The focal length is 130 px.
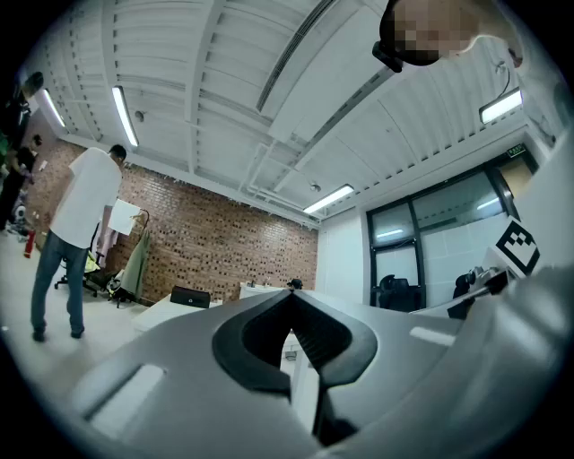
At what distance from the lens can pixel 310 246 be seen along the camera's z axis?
136.52 inches

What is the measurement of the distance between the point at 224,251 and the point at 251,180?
1.44m

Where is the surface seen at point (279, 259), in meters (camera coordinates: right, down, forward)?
(-0.208, 0.763, 2.932)

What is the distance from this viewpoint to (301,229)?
3.48 meters

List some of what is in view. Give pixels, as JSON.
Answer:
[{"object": "table", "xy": [166, 312]}]

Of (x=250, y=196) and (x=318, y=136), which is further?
(x=250, y=196)

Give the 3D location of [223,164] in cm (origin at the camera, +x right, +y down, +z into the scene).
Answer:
(-129.8, -121.6, 241.5)

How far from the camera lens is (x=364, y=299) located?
2.07 meters

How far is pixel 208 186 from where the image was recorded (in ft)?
8.30

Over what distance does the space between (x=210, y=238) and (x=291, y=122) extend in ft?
7.53

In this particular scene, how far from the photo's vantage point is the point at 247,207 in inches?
113.53

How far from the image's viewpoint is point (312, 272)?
328.4 centimetres

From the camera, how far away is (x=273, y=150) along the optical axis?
201.3 cm

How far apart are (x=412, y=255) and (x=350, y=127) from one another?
2266 millimetres

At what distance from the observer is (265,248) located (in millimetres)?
2845

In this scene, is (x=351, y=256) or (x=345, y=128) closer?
(x=345, y=128)

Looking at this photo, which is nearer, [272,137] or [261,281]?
[272,137]

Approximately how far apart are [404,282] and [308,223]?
2.52 metres
